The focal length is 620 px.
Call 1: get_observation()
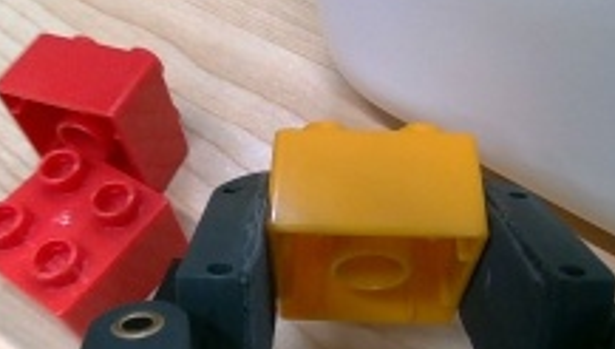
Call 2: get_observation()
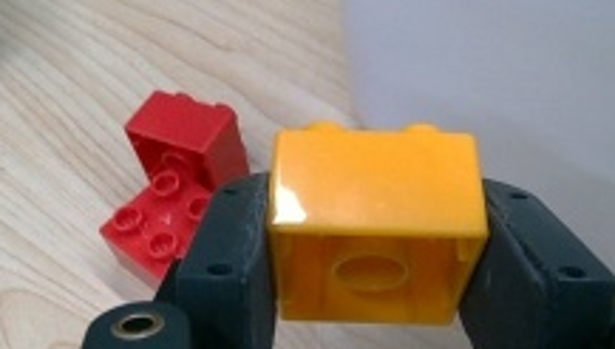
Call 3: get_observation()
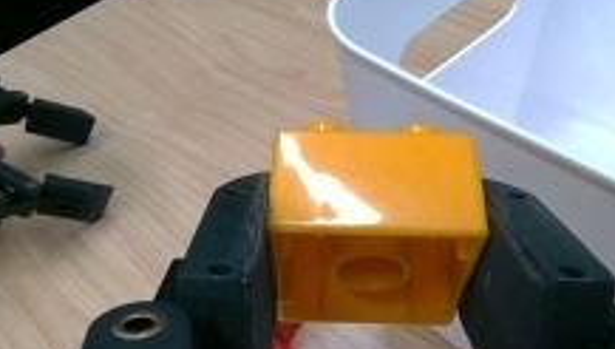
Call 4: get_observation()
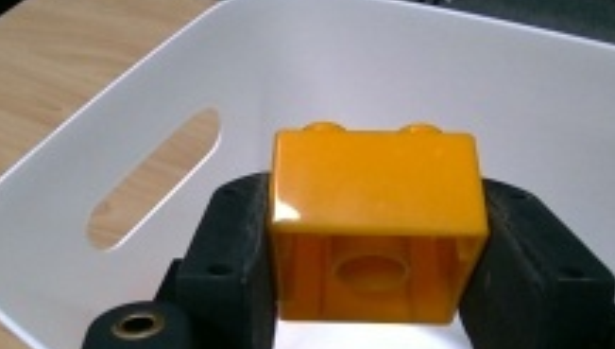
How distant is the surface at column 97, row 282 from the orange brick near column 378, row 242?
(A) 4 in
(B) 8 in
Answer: B
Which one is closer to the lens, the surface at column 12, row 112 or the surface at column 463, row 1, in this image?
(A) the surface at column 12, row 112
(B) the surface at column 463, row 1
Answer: A
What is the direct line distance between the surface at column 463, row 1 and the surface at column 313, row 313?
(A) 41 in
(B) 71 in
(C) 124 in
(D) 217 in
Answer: B
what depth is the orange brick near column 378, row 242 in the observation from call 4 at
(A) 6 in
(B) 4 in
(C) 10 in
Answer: B
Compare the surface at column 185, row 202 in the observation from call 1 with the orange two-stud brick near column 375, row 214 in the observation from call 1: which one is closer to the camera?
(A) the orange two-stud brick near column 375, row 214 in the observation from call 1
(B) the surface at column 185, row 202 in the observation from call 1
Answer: A
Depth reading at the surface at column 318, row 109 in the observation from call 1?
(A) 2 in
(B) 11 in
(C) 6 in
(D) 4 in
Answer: C
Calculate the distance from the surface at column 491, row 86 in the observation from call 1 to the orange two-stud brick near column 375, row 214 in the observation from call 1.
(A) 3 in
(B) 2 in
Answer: B
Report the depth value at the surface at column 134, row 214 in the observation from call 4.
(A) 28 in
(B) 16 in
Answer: B
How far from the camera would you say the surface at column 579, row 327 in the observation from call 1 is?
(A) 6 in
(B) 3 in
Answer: B
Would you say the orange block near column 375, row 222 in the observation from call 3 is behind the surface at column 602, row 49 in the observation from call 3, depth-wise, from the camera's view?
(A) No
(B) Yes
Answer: A
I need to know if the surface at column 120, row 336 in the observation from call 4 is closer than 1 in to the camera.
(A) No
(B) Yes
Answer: A
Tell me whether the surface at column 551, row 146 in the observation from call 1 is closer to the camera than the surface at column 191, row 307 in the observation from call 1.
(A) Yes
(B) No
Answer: B
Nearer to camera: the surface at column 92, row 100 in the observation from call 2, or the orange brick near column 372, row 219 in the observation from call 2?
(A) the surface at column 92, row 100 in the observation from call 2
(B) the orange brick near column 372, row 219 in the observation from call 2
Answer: B
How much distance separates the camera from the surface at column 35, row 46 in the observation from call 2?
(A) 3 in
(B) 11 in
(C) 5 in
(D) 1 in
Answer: B
